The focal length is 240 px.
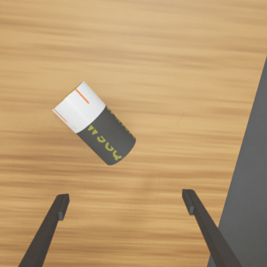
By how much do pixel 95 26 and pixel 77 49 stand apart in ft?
0.06

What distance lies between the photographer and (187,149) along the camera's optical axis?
0.583ft

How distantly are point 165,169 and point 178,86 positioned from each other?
63mm

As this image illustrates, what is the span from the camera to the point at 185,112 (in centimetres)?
16.7

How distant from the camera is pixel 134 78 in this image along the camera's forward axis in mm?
156

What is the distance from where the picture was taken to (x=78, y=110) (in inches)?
5.36

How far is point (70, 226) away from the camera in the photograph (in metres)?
0.20

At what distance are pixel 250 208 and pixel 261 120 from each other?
3.08 inches

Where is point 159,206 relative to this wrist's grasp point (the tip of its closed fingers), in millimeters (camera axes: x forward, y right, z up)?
(75, 25, -29)

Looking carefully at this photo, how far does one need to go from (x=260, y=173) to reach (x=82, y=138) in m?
0.14

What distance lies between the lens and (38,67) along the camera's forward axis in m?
0.15

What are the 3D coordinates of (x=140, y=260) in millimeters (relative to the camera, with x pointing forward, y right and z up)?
(219, 6, -116)

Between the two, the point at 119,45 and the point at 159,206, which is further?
the point at 159,206

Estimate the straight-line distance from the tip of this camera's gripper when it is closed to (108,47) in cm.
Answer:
8.9

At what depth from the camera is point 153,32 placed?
0.481 ft

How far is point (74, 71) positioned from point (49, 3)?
0.04 m

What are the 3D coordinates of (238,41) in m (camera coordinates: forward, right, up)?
(0.151, 0.065, 0.057)

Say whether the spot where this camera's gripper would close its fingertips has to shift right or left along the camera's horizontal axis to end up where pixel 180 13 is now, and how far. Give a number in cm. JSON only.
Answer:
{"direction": "right", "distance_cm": 3.2}

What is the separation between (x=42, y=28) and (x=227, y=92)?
0.12m

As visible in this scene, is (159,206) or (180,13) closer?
(180,13)

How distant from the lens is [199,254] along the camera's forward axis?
0.717ft

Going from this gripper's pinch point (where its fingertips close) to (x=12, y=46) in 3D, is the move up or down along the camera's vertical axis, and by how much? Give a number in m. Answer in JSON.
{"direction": "up", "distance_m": 0.084}

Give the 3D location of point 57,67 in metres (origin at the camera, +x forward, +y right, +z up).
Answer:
(0.152, -0.048, 0.042)

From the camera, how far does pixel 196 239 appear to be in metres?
0.21
